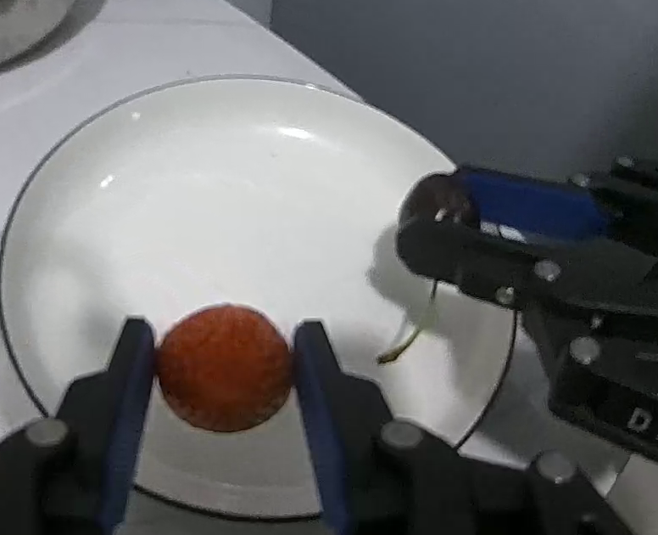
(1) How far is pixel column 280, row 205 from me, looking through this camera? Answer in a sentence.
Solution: Relative to the camera, pixel column 280, row 205 sits at a depth of 22.2 centimetres.
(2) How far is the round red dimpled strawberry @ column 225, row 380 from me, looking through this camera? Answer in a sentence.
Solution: Relative to the camera, the round red dimpled strawberry @ column 225, row 380 sits at a depth of 10.8 centimetres.
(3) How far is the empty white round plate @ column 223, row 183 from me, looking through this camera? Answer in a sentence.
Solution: Relative to the camera, the empty white round plate @ column 223, row 183 sits at a depth of 22.2 centimetres.
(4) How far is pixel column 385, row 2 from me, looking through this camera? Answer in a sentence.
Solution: Relative to the camera, pixel column 385, row 2 sits at a depth of 42.9 centimetres.
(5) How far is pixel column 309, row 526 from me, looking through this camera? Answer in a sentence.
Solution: Relative to the camera, pixel column 309, row 526 sits at a depth of 15.7 centimetres.
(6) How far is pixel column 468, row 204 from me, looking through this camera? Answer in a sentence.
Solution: Relative to the camera, pixel column 468, row 204 sits at a depth of 16.2 centimetres.
